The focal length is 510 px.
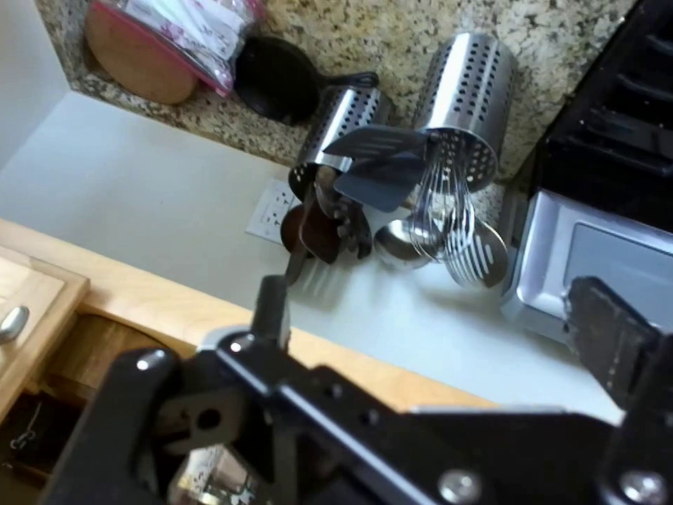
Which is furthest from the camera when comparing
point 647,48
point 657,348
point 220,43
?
point 220,43

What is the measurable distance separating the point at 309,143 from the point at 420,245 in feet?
0.755

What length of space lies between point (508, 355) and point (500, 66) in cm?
40.1

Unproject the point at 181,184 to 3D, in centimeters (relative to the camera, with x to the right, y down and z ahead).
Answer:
(-25.0, -10.9, 82.6)

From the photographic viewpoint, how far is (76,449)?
0.271 ft

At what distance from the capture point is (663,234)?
2.252 ft

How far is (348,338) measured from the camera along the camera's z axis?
0.739 m

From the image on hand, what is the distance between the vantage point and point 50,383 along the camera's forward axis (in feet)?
1.340

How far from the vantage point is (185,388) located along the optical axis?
4.29 inches

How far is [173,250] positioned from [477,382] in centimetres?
48.5

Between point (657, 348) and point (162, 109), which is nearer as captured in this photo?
point (657, 348)

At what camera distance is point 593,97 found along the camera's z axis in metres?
0.678

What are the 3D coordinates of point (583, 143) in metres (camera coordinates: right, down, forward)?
(0.355, -0.157, 0.741)

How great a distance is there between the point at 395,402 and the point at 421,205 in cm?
33.1

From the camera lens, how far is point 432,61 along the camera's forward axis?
2.284 ft

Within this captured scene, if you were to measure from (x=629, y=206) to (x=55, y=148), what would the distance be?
0.880 meters

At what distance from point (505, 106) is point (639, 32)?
0.532ft

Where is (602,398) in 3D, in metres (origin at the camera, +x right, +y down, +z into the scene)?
(0.378, 0.208, 0.733)

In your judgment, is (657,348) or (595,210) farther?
(595,210)

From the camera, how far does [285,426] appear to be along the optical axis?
0.094 m

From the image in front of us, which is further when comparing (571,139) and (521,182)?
(521,182)

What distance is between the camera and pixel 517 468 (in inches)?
3.25

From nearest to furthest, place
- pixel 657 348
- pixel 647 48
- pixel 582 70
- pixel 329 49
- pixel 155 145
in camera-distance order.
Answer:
1. pixel 657 348
2. pixel 647 48
3. pixel 582 70
4. pixel 329 49
5. pixel 155 145
